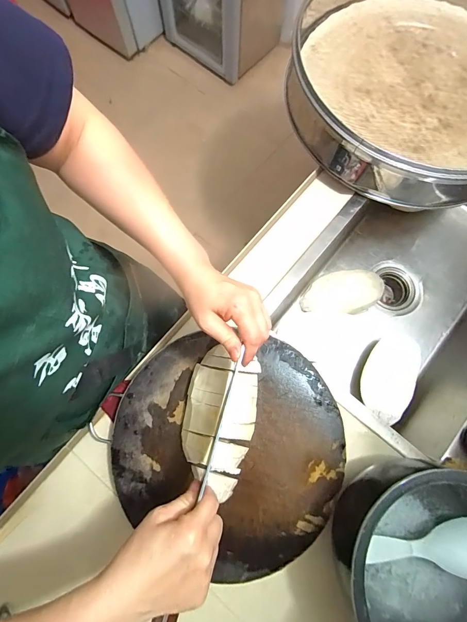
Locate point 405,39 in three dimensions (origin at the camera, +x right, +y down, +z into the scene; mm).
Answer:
(359, -566, 669)

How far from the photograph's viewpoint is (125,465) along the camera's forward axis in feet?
1.517

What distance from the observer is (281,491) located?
0.456 meters

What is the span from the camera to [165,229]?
1.168ft

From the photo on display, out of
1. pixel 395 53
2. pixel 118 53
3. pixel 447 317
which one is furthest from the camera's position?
pixel 118 53

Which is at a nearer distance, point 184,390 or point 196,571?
point 196,571

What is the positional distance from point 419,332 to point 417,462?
404mm

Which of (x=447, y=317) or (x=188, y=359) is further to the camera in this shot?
(x=447, y=317)

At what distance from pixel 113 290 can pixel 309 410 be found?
1.109 feet

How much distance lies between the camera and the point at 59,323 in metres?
0.270

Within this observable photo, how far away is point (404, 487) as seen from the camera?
351 millimetres

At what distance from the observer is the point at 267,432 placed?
0.471 meters

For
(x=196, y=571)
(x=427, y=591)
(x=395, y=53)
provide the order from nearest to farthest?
1. (x=196, y=571)
2. (x=427, y=591)
3. (x=395, y=53)

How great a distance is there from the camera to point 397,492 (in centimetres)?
35.2

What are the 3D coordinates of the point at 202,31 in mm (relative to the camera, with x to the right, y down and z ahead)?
(-151, -1353, 1549)

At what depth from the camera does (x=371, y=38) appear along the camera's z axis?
0.678 meters

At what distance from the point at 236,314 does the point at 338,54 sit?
665mm

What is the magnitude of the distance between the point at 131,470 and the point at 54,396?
0.210 meters

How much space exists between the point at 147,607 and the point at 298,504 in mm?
243

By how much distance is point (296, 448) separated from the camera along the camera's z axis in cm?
46.7

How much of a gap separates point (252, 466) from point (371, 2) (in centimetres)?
95.9

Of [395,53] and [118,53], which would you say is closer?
[395,53]

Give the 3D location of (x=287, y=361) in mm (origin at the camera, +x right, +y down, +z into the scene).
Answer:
(84, 78, 495)
